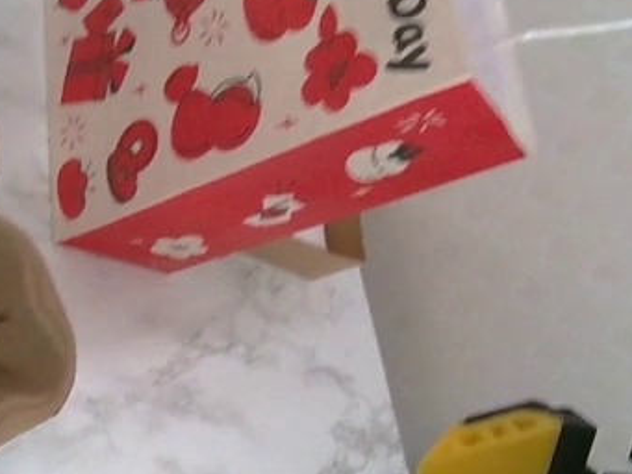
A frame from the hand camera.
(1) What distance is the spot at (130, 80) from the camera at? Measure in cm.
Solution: 43.5 centimetres.
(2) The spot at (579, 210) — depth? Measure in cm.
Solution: 77.4 centimetres.
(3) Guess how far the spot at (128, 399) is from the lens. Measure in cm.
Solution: 45.3 centimetres.
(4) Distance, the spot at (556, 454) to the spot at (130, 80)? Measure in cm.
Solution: 30.7 centimetres.
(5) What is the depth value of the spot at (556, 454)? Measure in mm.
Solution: 304 millimetres.
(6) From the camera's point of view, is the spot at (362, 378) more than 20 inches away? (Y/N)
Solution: Y.
